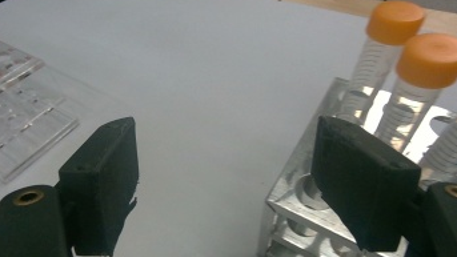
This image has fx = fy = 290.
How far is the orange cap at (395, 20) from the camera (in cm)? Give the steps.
Actual size ~ 2.1 cm
Endpoints: (384, 43), (405, 1)
Apparent size = sqrt((405 - 384)**2 + (43 - 1)**2) = 47 px
Distance = focal length * actual size / apparent size = 290 * 2.1 / 47 = 13.0 cm
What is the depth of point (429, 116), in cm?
15.4
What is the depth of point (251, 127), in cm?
25.7
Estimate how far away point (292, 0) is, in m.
0.443
